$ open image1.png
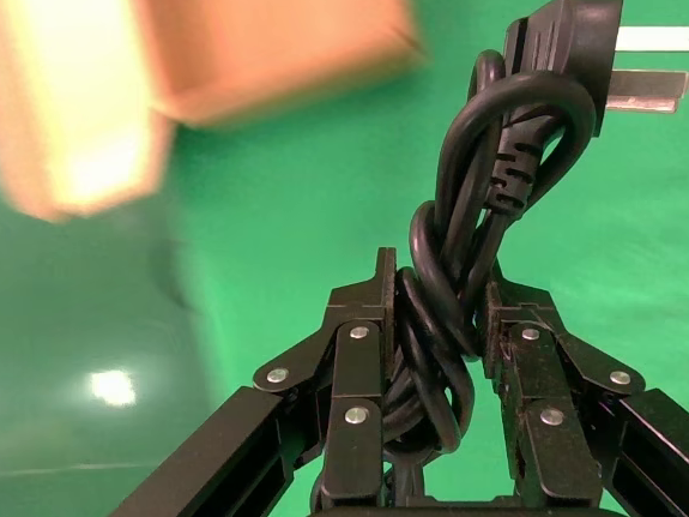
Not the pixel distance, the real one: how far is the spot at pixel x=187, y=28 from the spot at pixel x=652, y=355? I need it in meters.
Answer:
about 0.421 meters
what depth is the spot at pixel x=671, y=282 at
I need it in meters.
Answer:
about 0.325 meters
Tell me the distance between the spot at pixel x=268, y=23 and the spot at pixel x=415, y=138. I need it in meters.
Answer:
about 0.141 meters
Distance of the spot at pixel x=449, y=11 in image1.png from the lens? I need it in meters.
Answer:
about 0.358 meters
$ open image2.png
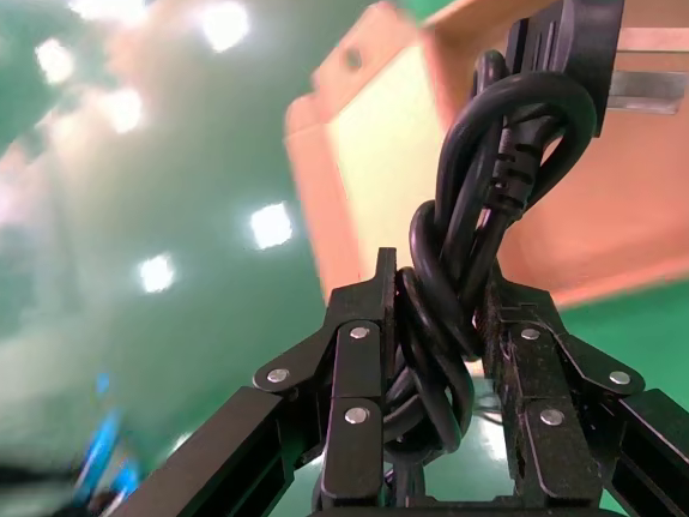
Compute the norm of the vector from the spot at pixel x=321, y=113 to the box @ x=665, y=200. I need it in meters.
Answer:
about 0.350 meters
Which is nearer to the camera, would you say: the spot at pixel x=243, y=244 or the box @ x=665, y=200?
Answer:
the box @ x=665, y=200
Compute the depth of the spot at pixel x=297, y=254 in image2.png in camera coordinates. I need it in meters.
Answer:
about 0.609 meters
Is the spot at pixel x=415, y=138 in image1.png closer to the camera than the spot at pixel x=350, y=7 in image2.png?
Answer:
yes
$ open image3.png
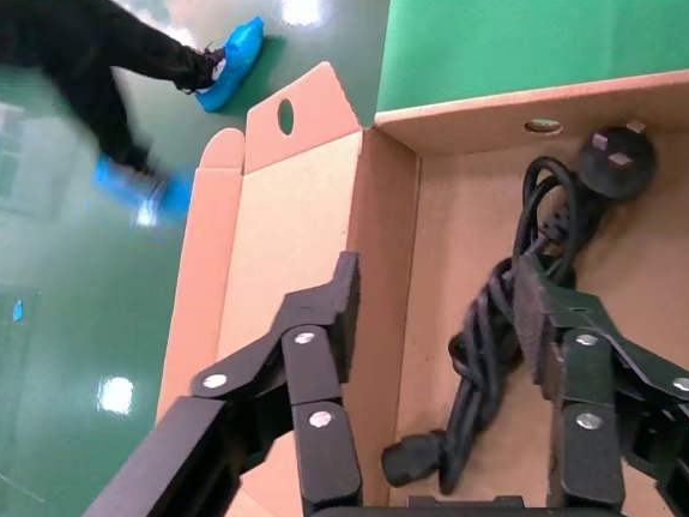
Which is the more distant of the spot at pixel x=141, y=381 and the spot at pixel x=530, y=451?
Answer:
the spot at pixel x=141, y=381
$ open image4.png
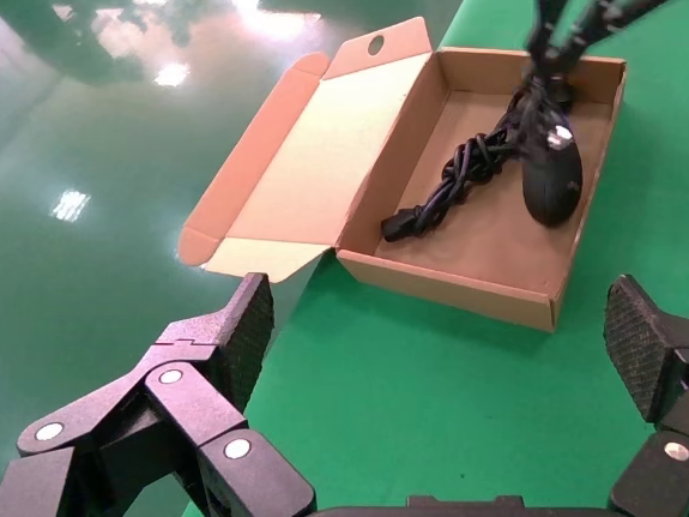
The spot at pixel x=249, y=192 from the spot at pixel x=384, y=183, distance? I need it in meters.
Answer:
about 0.169 meters
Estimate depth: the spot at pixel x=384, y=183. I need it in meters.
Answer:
about 0.484 meters
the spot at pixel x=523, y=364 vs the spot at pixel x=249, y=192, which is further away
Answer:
the spot at pixel x=249, y=192
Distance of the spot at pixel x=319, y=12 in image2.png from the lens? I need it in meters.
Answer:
about 0.560 meters
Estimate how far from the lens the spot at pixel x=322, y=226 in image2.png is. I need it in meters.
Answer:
about 0.567 meters
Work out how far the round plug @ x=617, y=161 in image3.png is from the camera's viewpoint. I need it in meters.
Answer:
about 0.227 meters
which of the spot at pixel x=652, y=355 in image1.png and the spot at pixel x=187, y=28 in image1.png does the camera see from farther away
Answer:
the spot at pixel x=187, y=28 in image1.png
